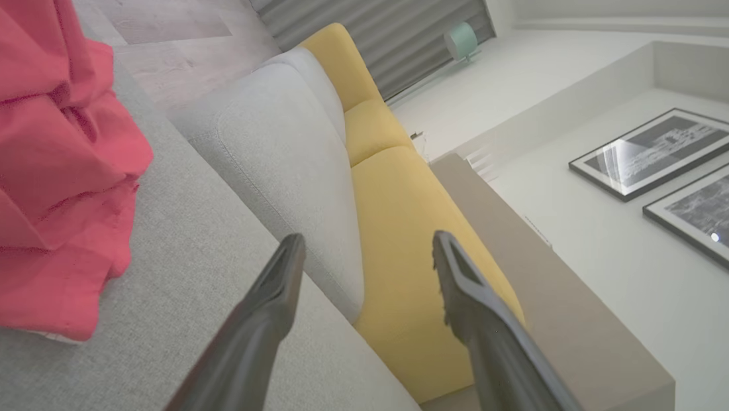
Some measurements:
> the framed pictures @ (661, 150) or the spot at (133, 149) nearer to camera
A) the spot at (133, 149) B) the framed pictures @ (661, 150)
A) the spot at (133, 149)
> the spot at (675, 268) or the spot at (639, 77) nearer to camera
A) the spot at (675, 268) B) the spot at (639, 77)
A) the spot at (675, 268)
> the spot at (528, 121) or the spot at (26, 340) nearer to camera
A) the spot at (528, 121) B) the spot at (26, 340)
B) the spot at (26, 340)
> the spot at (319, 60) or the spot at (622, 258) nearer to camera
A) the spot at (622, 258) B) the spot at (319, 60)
A) the spot at (622, 258)
